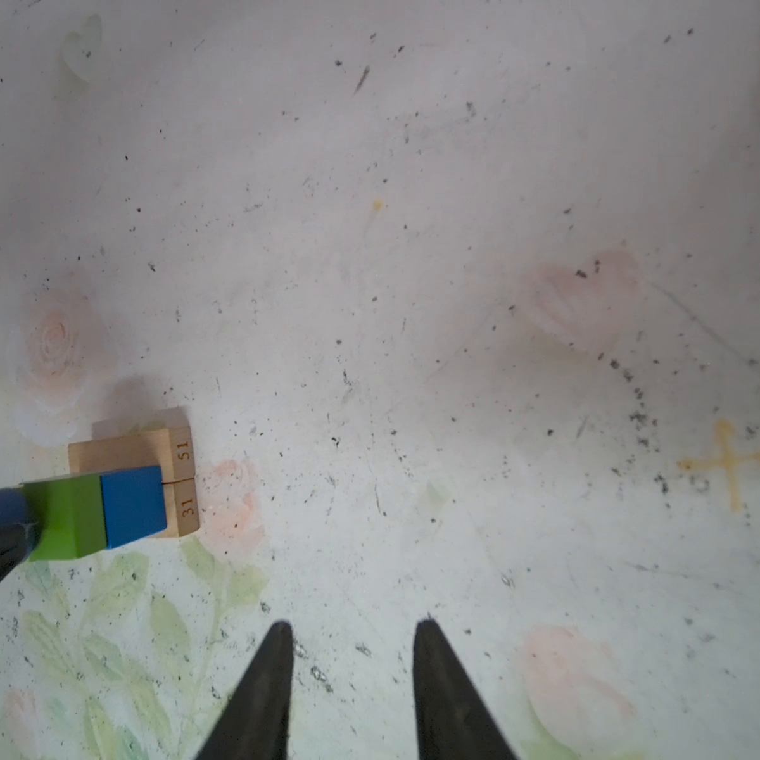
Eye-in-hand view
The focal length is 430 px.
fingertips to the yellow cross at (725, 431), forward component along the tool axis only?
2.1 inches
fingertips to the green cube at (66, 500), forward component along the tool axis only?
2.9 inches
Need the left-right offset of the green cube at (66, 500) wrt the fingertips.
Left 4.4 inches
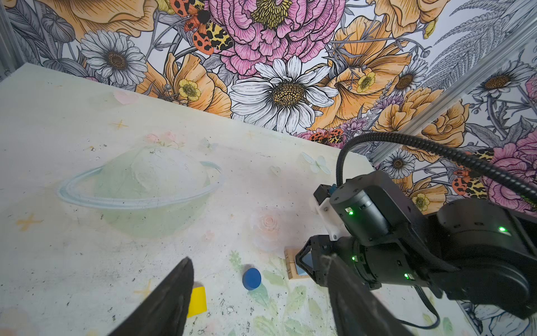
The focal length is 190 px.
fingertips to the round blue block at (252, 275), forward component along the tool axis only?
5.8 inches
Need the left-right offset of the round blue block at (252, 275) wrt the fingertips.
Left 0.5 inches
